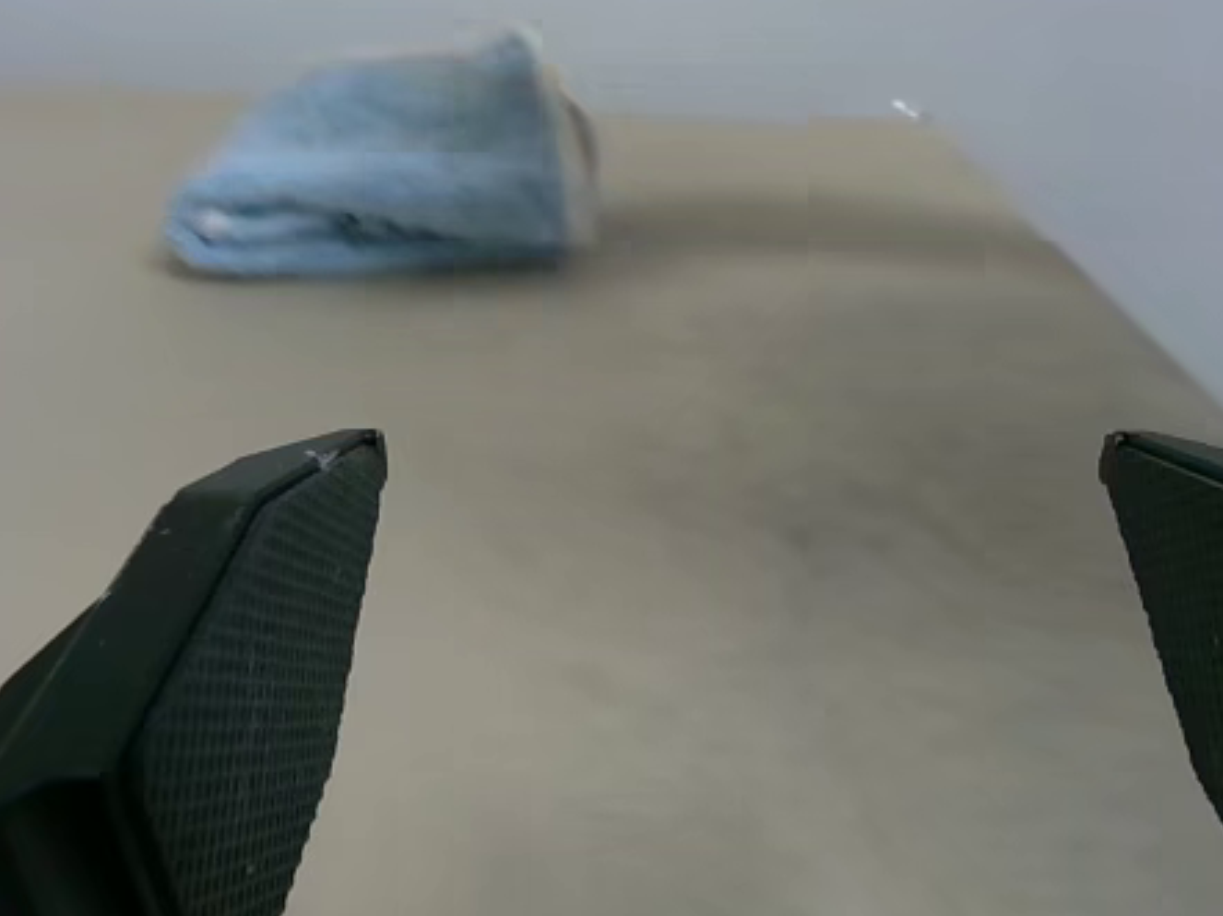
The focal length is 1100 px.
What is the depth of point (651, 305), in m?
0.368
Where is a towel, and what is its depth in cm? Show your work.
Pixel: (388, 159)
Edge pixels: (195, 172), (593, 143)
Span in the image = sqrt((593 - 195)**2 + (172 - 143)**2) = 399 px
Physical span ~ 13.9 cm
Depth = focal length * physical span / span in the image = 1100 * 13.9 / 399 = 38.3 cm
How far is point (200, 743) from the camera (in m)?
0.065
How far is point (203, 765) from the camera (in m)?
0.066
